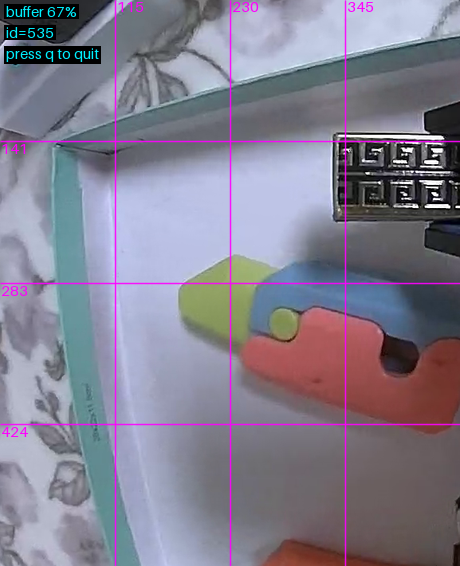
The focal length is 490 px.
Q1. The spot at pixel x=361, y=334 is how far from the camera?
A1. 135 mm

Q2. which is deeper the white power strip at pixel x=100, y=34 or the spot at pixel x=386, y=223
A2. the white power strip at pixel x=100, y=34

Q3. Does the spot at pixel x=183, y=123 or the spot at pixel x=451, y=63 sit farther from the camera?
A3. the spot at pixel x=183, y=123

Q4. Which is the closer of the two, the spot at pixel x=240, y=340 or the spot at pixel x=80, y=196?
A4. the spot at pixel x=240, y=340

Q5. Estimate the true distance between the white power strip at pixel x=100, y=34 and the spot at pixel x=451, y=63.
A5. 145 mm

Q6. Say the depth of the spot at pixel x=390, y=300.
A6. 133 mm

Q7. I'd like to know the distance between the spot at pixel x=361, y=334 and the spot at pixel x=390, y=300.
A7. 13 mm

